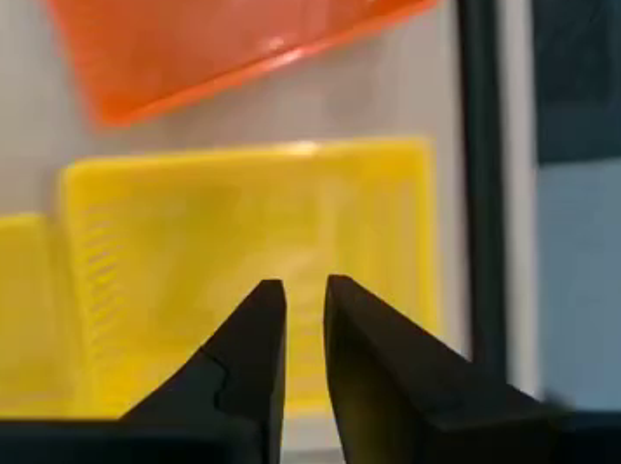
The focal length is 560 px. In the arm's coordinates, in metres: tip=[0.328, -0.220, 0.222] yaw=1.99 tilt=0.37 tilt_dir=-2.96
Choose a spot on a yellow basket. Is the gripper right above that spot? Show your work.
Yellow basket: pixel (242, 263)
Spot straight below the gripper: (236, 237)
Offset right in the picture: about 0.004 m
Offset up in the picture: about -0.014 m
Picture right, in the arm's axes = (cos(yaw), sin(yaw)) = (cos(1.99), sin(1.99)) = (-0.407, 0.913)
Picture up, in the arm's axes = (-sin(yaw), cos(yaw)) = (-0.913, -0.407)
Move = offset right * picture right + offset up * picture up = 0.004 * (-0.407, 0.913) + (-0.014) * (-0.913, -0.407) = (0.011, 0.009) m
Target = tip + move = (0.328, -0.220) + (0.011, 0.009) = (0.339, -0.211) m
Length of the move = sqrt(0.011^2 + 0.009^2) = 0.014 m
Lined up (within 0.02 m)? 0.014 < 0.02, so yes
